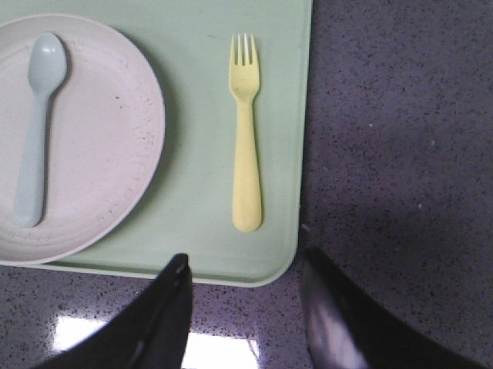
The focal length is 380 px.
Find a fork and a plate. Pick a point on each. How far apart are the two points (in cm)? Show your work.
Fork: pixel (243, 59), depth ≈ 32.0 cm
Plate: pixel (106, 126), depth ≈ 31.2 cm
Difference in the image plane ≈ 12.6 cm
Depth difference = 32.0 - 31.2 = 0.8 cm
Straight-line distance = √(difference in the image plane² + depth difference²) = √(12.6² + 0.8²) = 12.6 cm
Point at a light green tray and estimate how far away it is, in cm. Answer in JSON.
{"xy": [182, 215], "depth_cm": 29.5}
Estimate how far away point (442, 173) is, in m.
0.292
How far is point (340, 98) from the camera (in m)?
0.310
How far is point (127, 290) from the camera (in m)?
0.287
